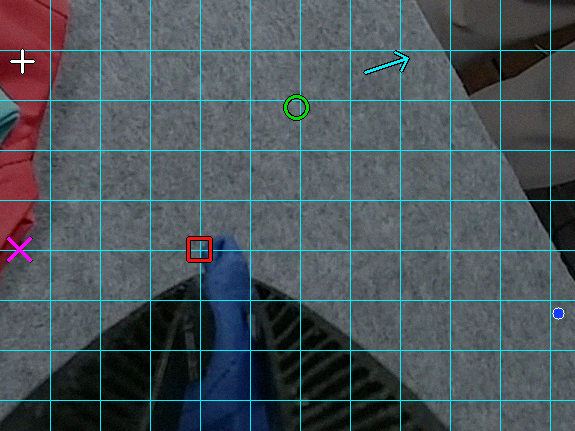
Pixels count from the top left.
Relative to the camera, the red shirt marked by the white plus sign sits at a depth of 202mm.
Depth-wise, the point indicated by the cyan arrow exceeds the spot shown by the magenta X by 93mm.
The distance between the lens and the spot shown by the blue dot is 345mm.
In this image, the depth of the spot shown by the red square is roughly 251mm.
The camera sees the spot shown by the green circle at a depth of 279mm.
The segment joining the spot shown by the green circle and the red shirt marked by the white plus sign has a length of 117mm.
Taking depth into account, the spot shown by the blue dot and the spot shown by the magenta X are 264mm apart.
